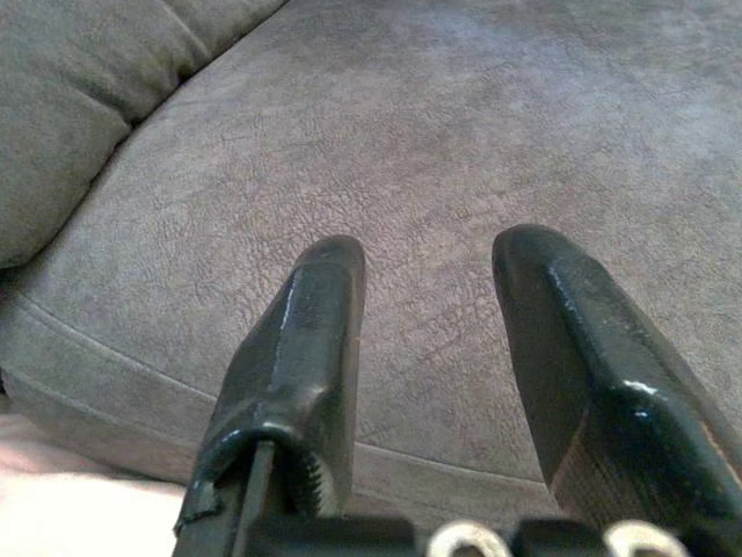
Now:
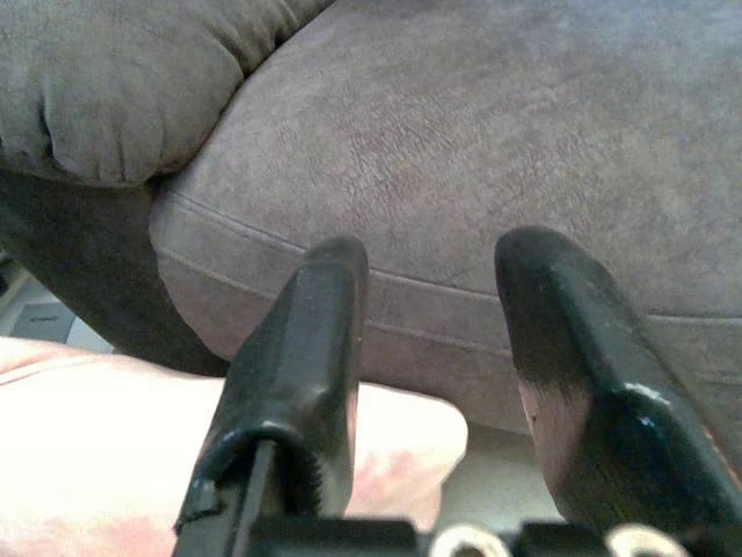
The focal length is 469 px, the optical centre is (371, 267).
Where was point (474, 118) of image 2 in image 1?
[405, 230]
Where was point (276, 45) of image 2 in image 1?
[179, 83]
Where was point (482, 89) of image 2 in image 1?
[418, 190]
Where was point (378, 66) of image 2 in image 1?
[294, 140]
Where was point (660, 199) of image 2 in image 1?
hidden
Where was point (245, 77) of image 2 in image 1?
[132, 128]
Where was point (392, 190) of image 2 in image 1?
hidden
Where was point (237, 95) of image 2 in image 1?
[116, 157]
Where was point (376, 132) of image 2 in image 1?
[282, 238]
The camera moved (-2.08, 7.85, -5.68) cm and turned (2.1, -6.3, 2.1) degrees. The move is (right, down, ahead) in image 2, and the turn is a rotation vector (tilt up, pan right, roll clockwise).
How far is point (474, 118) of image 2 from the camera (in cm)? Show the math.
Match in image 1: (405, 230)
Lens distortion: small
Without the rotation = (405, 230) rotated by (-2.1, 6.3, -2.1) degrees = (456, 245)
Parallax in y = 245 − 118 = 127 px
Pixels from centre = 245 − 267 = -22 px
Depth = (focal length × move down − pixels from centre × move ahead) / parallax = (469 × 7.85 − (-22) × (-5.68)) / 127 = (3681.65 − 124.96) / 127 = 3556.69 / 127 = 28.0 cm
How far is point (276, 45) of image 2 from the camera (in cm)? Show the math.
Match in image 1: (179, 83)
Lens distortion: small
Without the rotation = (179, 83) rotated by (-2.1, 6.3, -2.1) degrees = (233, 115)
Parallax in y = 115 − 45 = 70 px
Pixels from centre = 115 − 267 = -152 px
Depth = (focal length × move down − pixels from centre × move ahead) / parallax = (469 × 7.85 − (-152) × (-5.68)) / 70 = (3681.65 − 863.36) / 70 = 2818.29 / 70 = 40.3 cm
